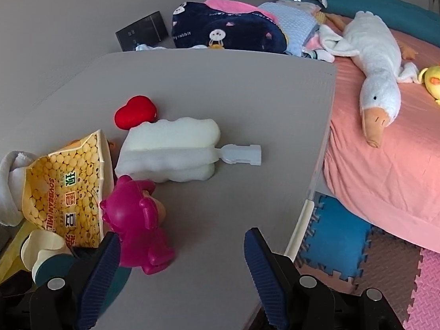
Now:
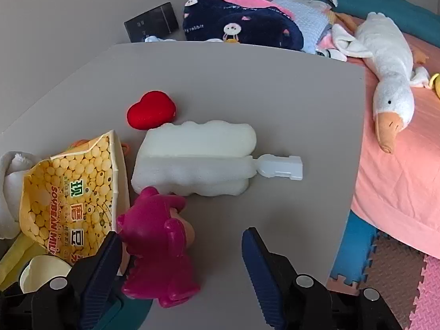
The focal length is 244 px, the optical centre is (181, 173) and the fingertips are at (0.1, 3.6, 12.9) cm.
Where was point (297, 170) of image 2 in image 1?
[256, 156]
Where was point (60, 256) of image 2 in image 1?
[56, 233]
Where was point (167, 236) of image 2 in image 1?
[142, 212]
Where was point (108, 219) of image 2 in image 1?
[96, 201]
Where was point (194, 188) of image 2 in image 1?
[166, 174]
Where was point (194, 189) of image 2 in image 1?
[166, 175]
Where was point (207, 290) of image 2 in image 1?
[182, 261]
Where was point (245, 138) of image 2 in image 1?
[209, 131]
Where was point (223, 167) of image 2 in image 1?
[189, 156]
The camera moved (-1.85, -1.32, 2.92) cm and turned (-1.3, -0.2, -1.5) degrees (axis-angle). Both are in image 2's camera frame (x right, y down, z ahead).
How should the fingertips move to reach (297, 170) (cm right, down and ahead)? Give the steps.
Same point in image 1: (256, 156)
Lens distortion: too large to triangulate
Depth by eye ≈ 14.9 cm
Right of the camera ≈ 7.7 cm
Down from the camera ≈ -0.2 cm
Offset = (right, down, depth) - fingertips = (7.7, -0.2, 14.9) - (0.1, 3.6, 12.9) = (7.6, -3.8, 2.0) cm
If I closed now, would that point be between the fingertips? no
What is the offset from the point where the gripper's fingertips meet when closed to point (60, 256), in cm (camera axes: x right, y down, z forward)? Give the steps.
Same point in image 1: (56, 233)
Lens distortion: too large to triangulate
Depth by eye ≈ 14.3 cm
Right of the camera ≈ -8.2 cm
Down from the camera ≈ 5.6 cm
Offset = (right, down, depth) - fingertips = (-8.2, 5.6, 14.3) - (0.1, 3.6, 12.9) = (-8.3, 2.0, 1.4) cm
If I closed now, would that point be between the fingertips? no
